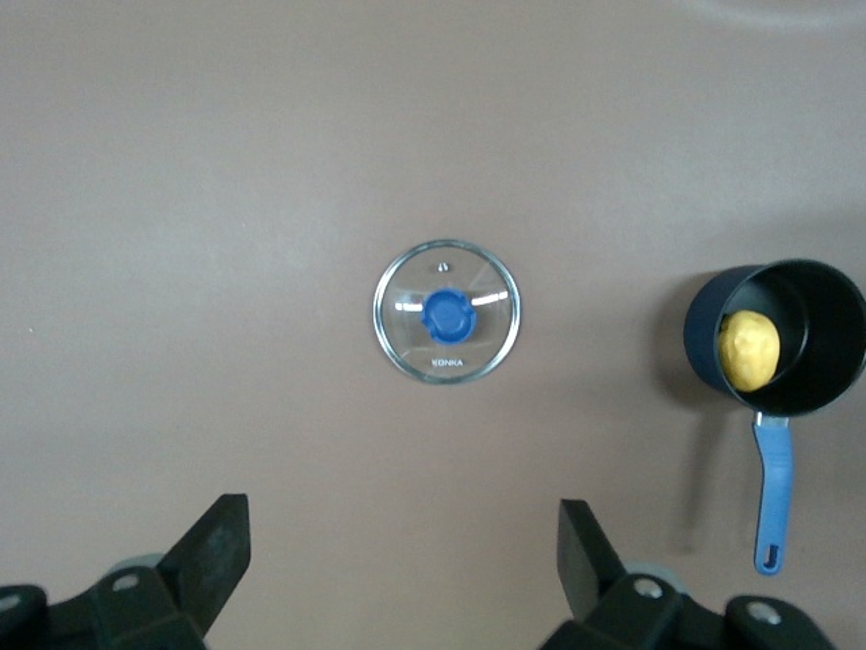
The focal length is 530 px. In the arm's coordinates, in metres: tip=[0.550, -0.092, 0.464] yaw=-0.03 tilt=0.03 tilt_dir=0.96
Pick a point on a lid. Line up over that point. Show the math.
Lid: at (447, 304)
Where the gripper would land: (423, 357)
Offset right in the picture ≈ 0.028 m
Offset up in the picture ≈ 0.064 m
Picture right, in the arm's axes = (cos(yaw), sin(yaw)) = (cos(-0.03), sin(-0.03)) = (1.000, -0.030)
Picture up, in the arm's axes = (-sin(yaw), cos(yaw)) = (0.030, 1.000)
Move = offset right × picture right + offset up × picture up = 0.028 × (1.000, -0.030) + 0.064 × (0.030, 1.000) = (0.030, 0.063) m
Target = tip + move = (0.550, -0.092) + (0.030, 0.063) = (0.580, -0.029) m
Distance to move = √(0.030² + 0.063²) = 0.070 m
Lined up already (within 0.02 m)? 0.070 ≥ 0.02, so no
